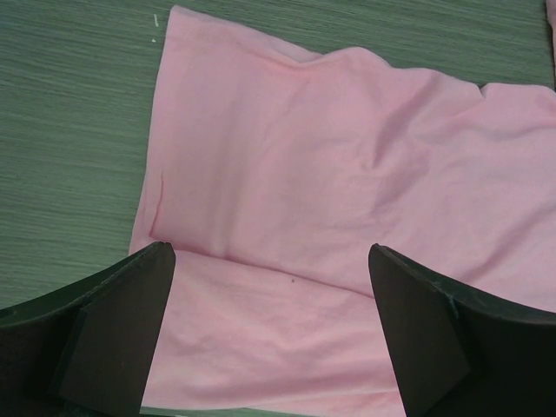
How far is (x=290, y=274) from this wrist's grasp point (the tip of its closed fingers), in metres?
0.148

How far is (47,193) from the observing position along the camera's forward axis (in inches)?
10.95

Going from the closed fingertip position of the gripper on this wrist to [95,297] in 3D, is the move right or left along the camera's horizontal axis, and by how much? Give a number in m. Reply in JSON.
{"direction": "left", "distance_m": 0.043}

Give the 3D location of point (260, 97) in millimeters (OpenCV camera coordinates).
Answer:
(-16, -98, 295)

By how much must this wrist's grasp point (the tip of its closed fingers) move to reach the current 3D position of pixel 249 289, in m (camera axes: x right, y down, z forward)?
(-0.021, 0.048, 0.136)

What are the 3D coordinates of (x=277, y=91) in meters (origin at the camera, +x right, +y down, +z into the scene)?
(-0.001, -0.103, 0.296)

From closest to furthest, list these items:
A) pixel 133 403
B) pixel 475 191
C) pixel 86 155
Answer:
pixel 133 403, pixel 86 155, pixel 475 191

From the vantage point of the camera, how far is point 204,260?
283mm

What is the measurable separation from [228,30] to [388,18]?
146mm

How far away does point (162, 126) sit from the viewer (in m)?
0.287

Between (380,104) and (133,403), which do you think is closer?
(133,403)

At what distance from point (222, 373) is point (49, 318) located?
24.0cm

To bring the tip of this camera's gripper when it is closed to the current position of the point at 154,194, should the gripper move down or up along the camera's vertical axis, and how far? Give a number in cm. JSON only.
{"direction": "up", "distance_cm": 3.2}

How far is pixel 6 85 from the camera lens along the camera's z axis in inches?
10.87

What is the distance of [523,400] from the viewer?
62 mm

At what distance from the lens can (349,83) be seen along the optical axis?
11.69 inches

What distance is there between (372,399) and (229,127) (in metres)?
0.267

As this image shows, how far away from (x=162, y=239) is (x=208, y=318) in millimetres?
76

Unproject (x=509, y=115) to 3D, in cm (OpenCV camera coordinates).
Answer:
(21.5, -8.9, 31.5)

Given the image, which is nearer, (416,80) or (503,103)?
(416,80)

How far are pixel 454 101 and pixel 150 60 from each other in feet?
0.875

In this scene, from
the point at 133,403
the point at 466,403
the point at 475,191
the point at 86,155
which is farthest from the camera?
the point at 475,191

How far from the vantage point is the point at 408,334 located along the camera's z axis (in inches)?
4.21

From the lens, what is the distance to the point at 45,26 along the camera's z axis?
280mm

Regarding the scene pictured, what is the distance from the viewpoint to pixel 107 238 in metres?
0.282

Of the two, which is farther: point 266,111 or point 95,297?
point 266,111

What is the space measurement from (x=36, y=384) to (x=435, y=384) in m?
0.092
